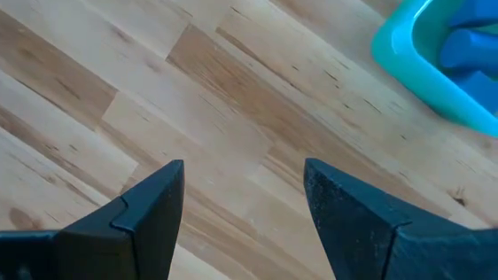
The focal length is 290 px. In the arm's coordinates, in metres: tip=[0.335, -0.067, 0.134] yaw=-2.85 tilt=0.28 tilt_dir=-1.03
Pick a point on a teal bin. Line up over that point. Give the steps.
Teal bin: at (436, 41)
Spot straight below the gripper: (242, 128)
Error right in the picture ≈ 0.164 m
Error up in the picture ≈ 0.075 m
Picture right, in the arm's axes = (cos(yaw), sin(yaw)) = (cos(-2.85), sin(-2.85)) = (-0.958, -0.287)
Picture up, in the arm's axes = (-sin(yaw), cos(yaw)) = (0.287, -0.958)
Move = error right · picture right + error up · picture up = 0.164 · (-0.958, -0.287) + 0.075 · (0.287, -0.958) = (-0.136, -0.119) m
New position = tip + move = (0.335, -0.067) + (-0.136, -0.119) = (0.199, -0.186) m
Length of the move = √((-0.136)² + (-0.119)²) = 0.181 m
Lined up before moving (within 0.02 m)? 0.181 ≥ 0.02, so no
